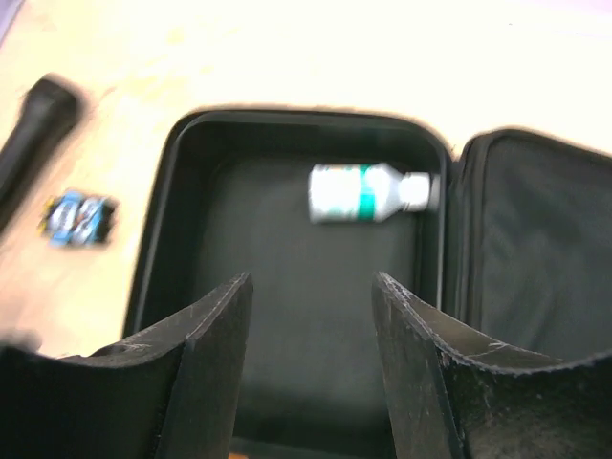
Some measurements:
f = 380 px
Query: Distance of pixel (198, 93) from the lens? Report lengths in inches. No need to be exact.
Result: Maybe 16 inches.
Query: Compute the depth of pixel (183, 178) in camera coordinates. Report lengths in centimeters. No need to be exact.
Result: Around 31 centimeters.
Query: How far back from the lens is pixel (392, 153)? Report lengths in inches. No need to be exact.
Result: The depth is 13 inches.
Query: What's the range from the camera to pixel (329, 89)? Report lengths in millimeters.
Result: About 395 millimeters from the camera.
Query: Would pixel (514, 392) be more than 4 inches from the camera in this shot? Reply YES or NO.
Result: NO
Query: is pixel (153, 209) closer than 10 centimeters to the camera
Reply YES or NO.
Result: NO
